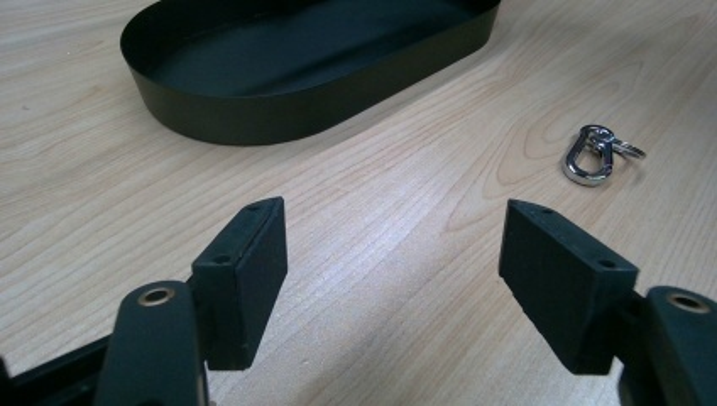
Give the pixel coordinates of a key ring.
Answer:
(591, 156)

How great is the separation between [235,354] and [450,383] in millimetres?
84

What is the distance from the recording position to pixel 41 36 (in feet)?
0.891

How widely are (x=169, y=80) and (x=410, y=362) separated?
222 millimetres

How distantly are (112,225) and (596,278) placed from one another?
181 millimetres

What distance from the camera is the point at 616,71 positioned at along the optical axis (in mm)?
274

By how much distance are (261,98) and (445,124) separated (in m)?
0.109

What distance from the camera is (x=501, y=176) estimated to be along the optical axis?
194 mm

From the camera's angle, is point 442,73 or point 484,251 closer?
point 484,251

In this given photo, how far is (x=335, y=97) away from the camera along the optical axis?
202mm

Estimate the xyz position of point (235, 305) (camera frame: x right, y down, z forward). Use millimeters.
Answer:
(-23, 19, 68)

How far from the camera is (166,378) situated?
48mm

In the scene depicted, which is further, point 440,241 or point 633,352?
point 440,241

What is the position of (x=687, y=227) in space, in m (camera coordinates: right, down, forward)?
(0.159, 0.012, 0.176)

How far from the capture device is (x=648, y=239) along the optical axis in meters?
0.170

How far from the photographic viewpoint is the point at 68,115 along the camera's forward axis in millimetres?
211

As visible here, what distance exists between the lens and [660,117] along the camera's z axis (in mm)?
236

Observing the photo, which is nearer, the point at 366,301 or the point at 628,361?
the point at 628,361
